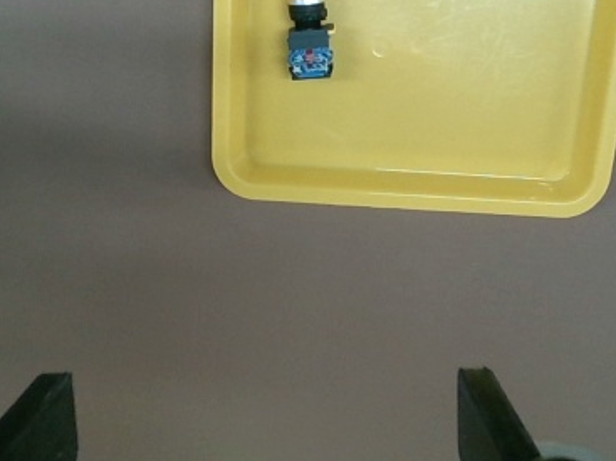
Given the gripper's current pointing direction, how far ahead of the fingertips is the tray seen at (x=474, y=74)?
approximately 15.5 inches

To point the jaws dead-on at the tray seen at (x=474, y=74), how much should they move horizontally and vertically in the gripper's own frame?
6.0 inches to the right; 2.9 inches up

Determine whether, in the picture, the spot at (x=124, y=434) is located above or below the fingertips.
below

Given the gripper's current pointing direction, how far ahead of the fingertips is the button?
approximately 14.5 inches

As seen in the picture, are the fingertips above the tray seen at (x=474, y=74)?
no

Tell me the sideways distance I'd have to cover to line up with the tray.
6.0 inches to the right

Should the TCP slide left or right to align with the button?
right

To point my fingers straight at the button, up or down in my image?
up

